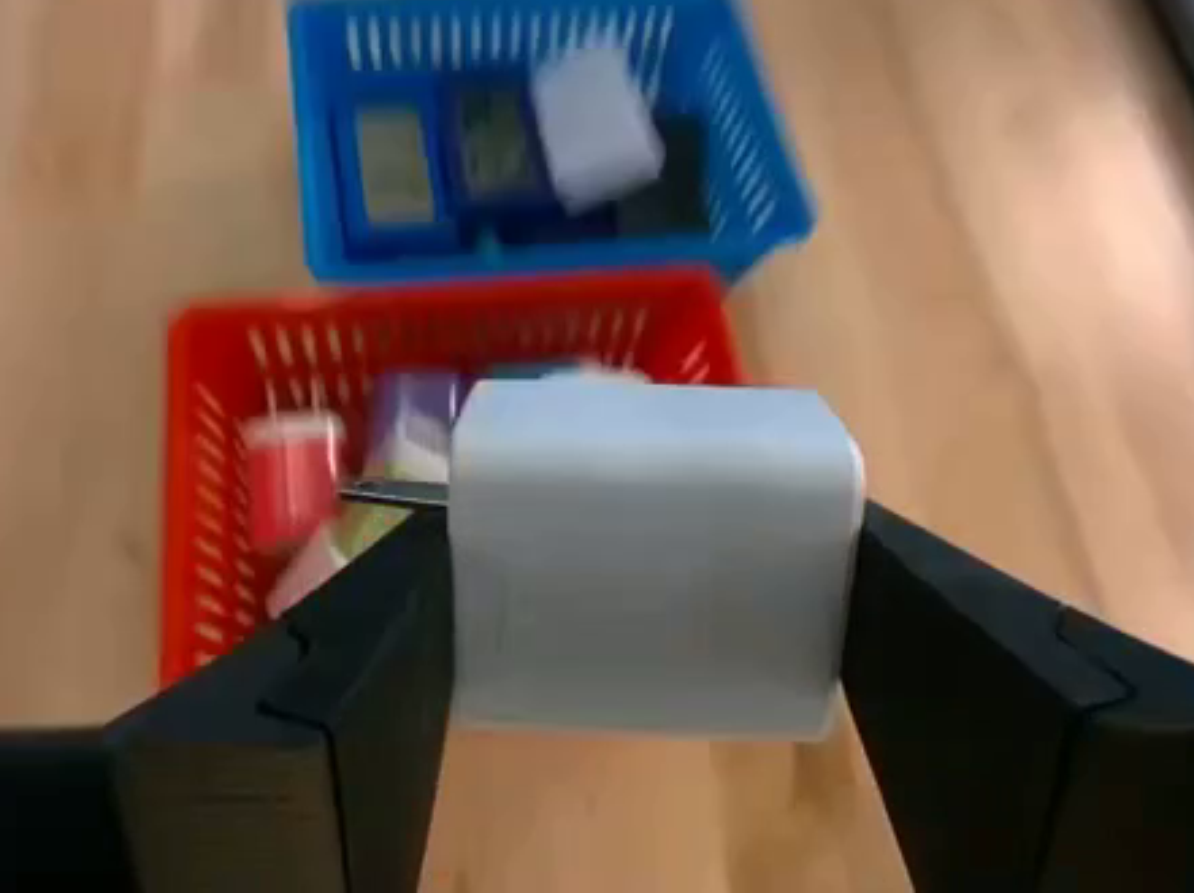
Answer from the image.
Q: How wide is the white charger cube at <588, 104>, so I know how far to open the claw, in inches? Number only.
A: 1.5
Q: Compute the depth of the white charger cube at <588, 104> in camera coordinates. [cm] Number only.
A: 30.4
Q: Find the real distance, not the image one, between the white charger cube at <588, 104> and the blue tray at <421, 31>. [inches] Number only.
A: 2.5
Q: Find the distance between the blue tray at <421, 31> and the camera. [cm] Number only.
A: 30.2
